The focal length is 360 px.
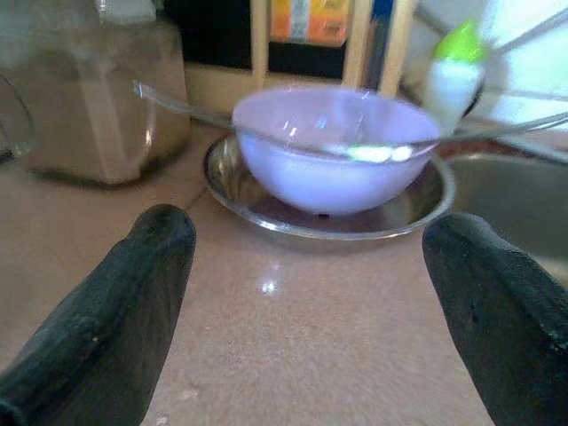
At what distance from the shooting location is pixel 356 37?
301 millimetres

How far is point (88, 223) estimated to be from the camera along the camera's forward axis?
9.96 inches

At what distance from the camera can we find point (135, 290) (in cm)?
6.5

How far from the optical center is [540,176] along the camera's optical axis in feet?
1.290

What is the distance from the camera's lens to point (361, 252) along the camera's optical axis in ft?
0.789

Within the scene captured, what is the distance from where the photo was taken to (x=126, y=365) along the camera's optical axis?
0.062 m

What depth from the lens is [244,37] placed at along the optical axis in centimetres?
32.4

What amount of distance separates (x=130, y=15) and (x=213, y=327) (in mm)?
204

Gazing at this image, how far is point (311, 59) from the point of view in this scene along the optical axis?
0.320 m

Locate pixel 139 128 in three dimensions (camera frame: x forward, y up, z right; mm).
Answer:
(269, 65, -111)

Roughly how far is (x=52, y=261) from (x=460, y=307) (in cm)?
23.3

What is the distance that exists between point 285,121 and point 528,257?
254 mm

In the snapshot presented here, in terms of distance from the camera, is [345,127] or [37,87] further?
[345,127]

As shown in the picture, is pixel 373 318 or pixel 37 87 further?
pixel 37 87

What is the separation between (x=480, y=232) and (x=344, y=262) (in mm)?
150

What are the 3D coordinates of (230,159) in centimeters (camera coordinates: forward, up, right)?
(28.5, 4.3, -4.4)

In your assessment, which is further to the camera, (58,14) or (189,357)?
(58,14)

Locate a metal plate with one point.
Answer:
(267,217)
